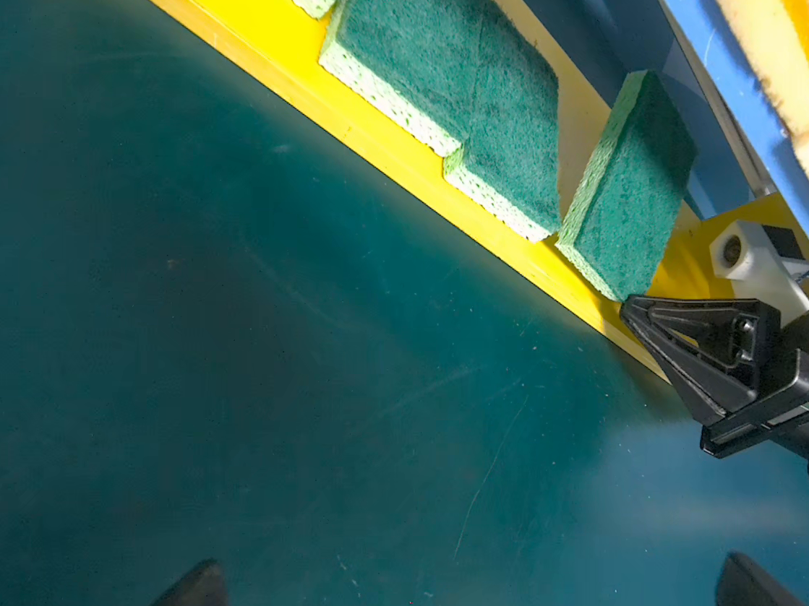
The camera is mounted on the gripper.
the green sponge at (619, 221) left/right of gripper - right
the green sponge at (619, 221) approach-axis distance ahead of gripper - 19 cm
